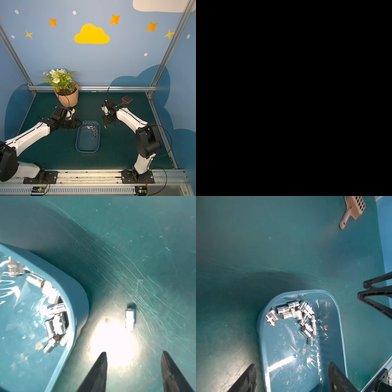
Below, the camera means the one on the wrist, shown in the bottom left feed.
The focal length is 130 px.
### Could you tell me how far apart the point at (119, 229) and the point at (153, 235) really are?
around 0.044 m

### Estimate how far from the lens the point at (139, 272) is.
around 0.169 m

### Camera distance of the point at (119, 229)?
around 0.171 m

